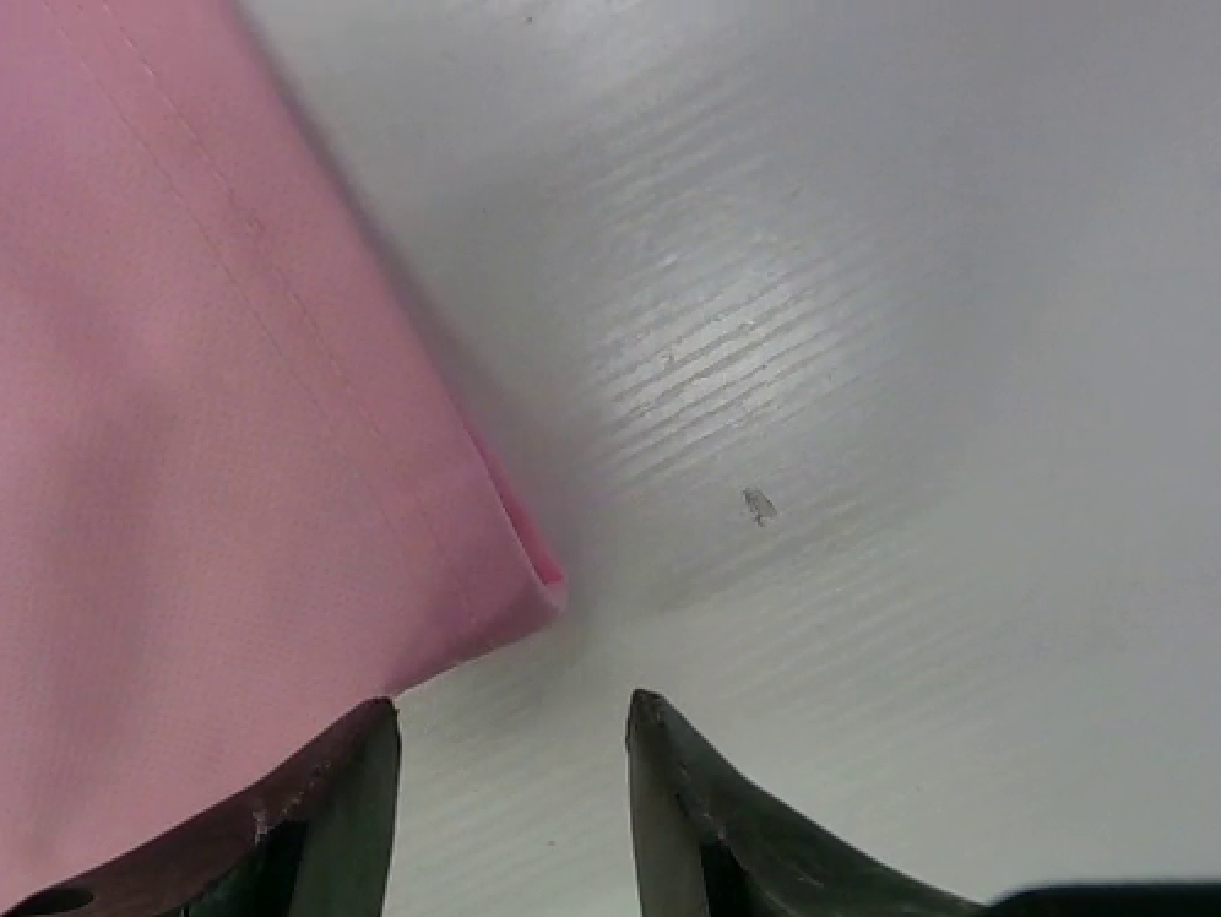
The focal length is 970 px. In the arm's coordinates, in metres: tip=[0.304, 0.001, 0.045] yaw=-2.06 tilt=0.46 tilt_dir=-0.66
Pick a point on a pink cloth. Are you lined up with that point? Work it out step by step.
Pink cloth: at (131, 494)
Spot straight below the gripper: (507, 660)
Gap right in the picture ~ -0.055 m
Gap up in the picture ~ 0.034 m
Picture right, in the arm's axes = (cos(yaw), sin(yaw)) = (cos(-2.06), sin(-2.06)) = (-0.470, -0.883)
Picture up, in the arm's axes = (-sin(yaw), cos(yaw)) = (0.883, -0.470)
Move = gap right * picture right + gap up * picture up = -0.055 * (-0.470, -0.883) + 0.034 * (0.883, -0.470) = (0.056, 0.033) m
New position = tip + move = (0.304, 0.001) + (0.056, 0.033) = (0.360, 0.034) m
Distance to move = sqrt(0.056**2 + 0.033**2) = 0.065 m
Lined up (within 0.02 m)? 0.065 >= 0.02, so no
